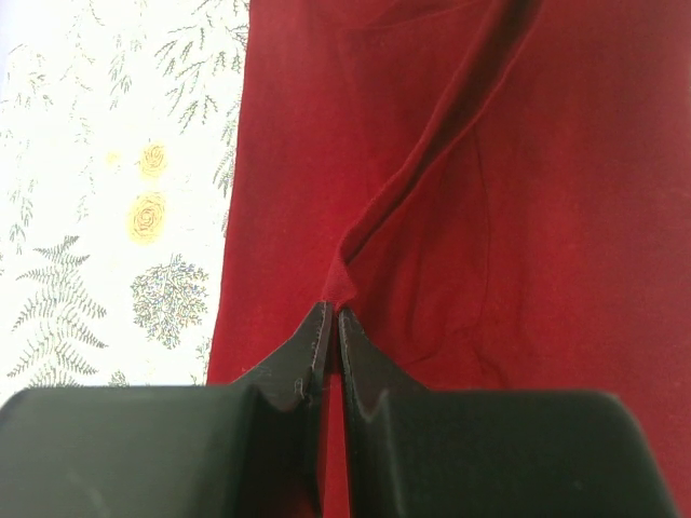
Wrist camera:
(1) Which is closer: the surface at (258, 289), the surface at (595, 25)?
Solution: the surface at (595, 25)
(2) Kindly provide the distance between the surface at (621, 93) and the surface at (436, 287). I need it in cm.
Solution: 11.5 cm
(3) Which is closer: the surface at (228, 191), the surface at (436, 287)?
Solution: the surface at (436, 287)
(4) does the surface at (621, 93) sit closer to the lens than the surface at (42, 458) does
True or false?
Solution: false
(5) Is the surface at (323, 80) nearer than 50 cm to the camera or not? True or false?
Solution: true
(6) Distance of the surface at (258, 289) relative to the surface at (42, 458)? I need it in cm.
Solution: 20.8 cm
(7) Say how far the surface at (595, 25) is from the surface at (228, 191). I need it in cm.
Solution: 20.7 cm
